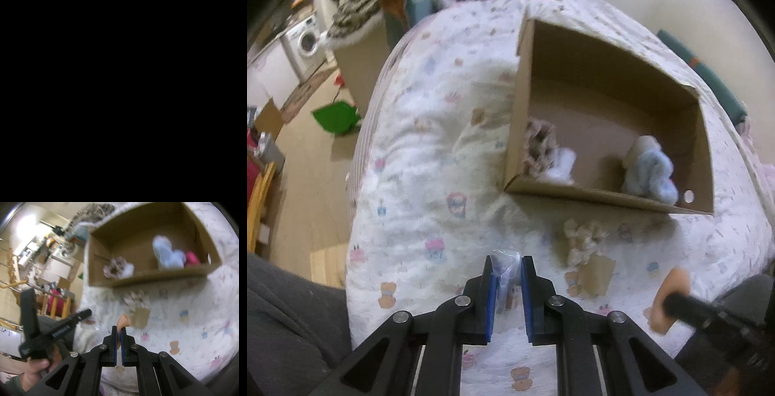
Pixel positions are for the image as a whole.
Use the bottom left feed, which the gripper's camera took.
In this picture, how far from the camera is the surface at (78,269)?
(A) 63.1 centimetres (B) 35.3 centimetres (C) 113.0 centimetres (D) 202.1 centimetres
D
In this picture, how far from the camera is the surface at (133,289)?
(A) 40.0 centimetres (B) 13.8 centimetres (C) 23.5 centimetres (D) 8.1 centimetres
C
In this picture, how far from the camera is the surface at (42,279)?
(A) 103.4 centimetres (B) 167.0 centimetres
B
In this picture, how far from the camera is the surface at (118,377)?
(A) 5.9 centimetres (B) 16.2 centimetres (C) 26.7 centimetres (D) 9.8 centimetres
B
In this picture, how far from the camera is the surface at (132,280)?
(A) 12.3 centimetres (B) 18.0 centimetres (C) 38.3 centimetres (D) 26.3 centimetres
B
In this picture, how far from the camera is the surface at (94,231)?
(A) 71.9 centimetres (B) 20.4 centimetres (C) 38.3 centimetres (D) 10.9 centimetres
B
